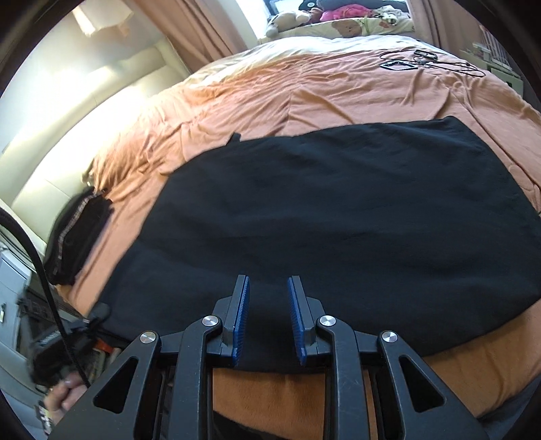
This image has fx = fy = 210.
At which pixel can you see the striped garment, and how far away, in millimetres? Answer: I can't see the striped garment here.
